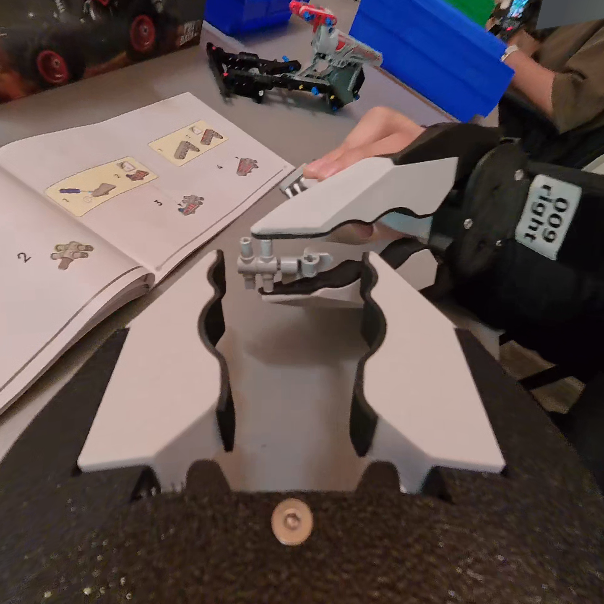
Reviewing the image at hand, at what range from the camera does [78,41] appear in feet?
0.801

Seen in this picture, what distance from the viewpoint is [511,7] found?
935 mm

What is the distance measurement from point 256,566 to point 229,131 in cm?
33.8

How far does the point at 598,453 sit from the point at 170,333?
0.250 m

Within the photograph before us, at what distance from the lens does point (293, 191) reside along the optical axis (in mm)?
297

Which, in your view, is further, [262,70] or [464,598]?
[262,70]

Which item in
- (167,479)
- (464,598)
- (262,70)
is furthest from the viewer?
(262,70)

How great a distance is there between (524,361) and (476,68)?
1342 mm

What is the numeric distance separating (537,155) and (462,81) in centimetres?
53.2

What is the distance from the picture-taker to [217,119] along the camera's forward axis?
1.034ft

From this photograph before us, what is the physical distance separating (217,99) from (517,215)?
0.296 metres

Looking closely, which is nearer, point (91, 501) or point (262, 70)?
point (91, 501)

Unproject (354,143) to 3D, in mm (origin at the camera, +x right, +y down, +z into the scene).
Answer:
(29, -90, 187)

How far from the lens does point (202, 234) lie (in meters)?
0.232

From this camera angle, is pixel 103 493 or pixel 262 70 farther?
pixel 262 70

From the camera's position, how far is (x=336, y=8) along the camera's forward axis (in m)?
0.695

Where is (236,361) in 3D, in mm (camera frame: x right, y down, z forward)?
(-39, 34, 200)

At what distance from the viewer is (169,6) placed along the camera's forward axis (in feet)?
0.992

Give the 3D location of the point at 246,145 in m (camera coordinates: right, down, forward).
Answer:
(-0.054, -0.149, 0.312)

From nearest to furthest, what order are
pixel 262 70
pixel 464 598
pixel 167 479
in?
pixel 464 598 → pixel 167 479 → pixel 262 70

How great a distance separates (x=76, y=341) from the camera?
0.169 meters

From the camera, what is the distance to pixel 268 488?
0.172 m

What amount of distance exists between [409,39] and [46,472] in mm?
720
